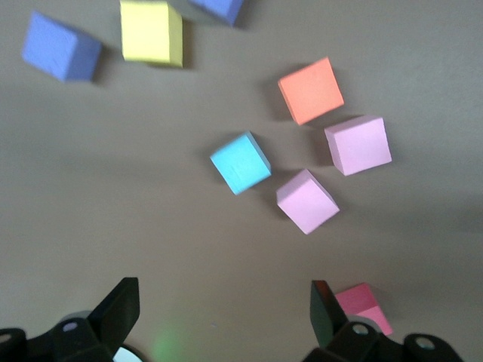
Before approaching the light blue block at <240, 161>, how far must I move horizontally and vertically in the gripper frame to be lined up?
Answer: Right 5 millimeters, up 72 millimeters.
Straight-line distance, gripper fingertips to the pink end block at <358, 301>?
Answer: 392 millimeters.
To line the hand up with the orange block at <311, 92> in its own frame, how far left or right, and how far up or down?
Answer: Right 93 millimeters, up 158 millimeters.
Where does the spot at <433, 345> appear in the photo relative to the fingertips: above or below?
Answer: Below.
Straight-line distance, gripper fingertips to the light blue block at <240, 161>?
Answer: 250 millimeters.
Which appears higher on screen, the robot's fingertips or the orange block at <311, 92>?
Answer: The orange block at <311, 92>.
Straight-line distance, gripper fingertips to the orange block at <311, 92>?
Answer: 281 millimeters.
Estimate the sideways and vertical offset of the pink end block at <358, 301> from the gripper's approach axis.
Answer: Right 197 millimeters, down 157 millimeters.
